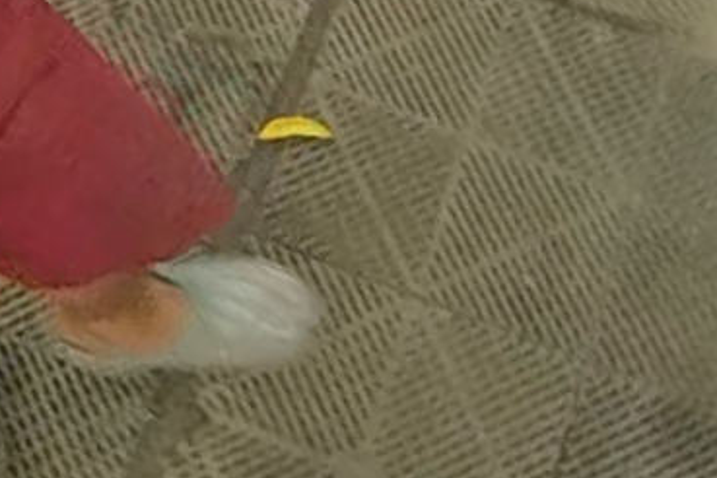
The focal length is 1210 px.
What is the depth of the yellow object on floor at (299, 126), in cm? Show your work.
Edges: (256, 131), (331, 128)
Physical size: about 8.8 cm
Apparent size = sqrt((331 - 256)^2 + (131 - 128)^2) = 75 px
Distance = focal length * physical size / apparent size = 1210 * 8.8 / 75 = 142.0 cm
